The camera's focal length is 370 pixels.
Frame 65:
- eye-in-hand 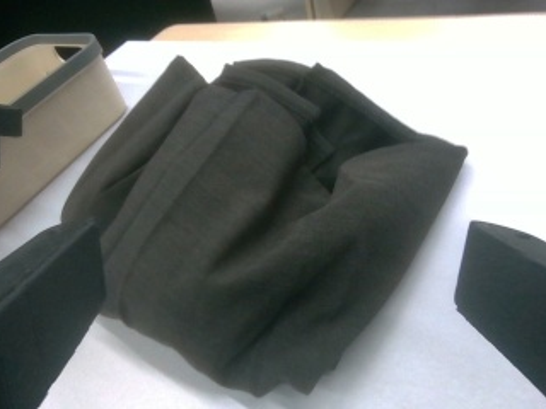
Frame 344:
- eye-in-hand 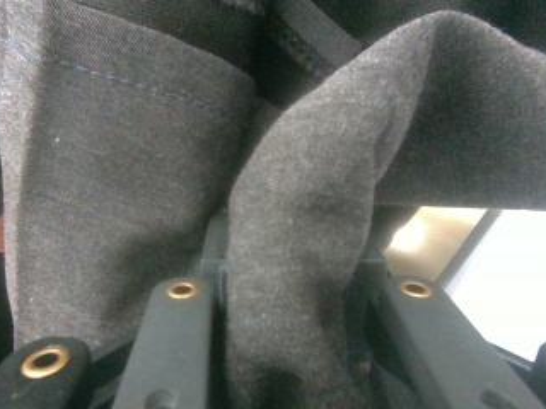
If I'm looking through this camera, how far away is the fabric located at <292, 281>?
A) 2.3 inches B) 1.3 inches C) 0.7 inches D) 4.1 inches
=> A)
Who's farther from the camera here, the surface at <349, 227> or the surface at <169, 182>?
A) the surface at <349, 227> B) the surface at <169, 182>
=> B)
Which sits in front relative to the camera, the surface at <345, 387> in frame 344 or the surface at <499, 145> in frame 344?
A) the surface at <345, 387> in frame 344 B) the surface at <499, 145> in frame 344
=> A)
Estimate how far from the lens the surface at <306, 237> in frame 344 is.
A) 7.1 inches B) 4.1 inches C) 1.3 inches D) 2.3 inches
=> D)
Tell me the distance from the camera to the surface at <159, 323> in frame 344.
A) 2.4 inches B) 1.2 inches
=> A)
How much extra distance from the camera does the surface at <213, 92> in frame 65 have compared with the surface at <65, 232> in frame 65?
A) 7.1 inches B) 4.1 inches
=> A)
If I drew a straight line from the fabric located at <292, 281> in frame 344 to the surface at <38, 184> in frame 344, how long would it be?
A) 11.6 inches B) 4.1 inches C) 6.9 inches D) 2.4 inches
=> D)
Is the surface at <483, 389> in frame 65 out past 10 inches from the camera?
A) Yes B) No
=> B)
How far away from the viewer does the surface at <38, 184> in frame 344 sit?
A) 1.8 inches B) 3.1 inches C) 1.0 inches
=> B)
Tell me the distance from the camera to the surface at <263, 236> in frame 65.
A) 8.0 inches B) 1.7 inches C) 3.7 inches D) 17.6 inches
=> A)
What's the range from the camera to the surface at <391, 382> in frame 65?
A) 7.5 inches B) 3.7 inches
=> A)
